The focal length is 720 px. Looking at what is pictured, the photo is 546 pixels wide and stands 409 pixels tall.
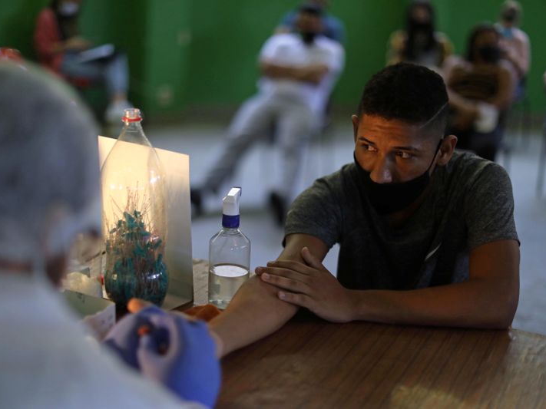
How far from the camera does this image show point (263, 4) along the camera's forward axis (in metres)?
7.07

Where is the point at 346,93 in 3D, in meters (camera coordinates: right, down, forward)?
(0.78, -1.18, 7.62)

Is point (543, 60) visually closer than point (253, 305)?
No

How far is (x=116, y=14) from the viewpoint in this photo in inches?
248

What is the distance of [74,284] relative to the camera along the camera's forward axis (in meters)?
1.25

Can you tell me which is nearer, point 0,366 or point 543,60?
point 0,366

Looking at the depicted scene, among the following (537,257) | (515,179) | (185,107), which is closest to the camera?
(537,257)

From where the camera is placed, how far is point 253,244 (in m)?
3.87

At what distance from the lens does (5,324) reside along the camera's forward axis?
61 cm

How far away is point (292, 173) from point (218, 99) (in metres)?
2.88

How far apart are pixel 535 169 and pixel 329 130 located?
197cm

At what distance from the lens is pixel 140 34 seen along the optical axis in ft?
20.9

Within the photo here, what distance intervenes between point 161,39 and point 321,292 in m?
5.51

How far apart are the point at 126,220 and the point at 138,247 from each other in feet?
0.18

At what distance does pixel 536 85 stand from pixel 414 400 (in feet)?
22.8

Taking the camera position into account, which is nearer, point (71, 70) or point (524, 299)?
point (524, 299)

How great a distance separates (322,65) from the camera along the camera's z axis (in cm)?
473

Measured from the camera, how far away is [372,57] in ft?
24.9

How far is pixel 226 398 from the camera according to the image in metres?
0.99

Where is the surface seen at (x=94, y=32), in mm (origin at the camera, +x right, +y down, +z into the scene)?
(-1514, -1462, 6153)

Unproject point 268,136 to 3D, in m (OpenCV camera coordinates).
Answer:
(-0.03, -0.44, 4.71)

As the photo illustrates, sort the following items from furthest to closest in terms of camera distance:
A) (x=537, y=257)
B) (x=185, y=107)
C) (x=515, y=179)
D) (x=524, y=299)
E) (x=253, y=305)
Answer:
1. (x=185, y=107)
2. (x=515, y=179)
3. (x=537, y=257)
4. (x=524, y=299)
5. (x=253, y=305)

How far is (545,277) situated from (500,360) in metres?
2.67
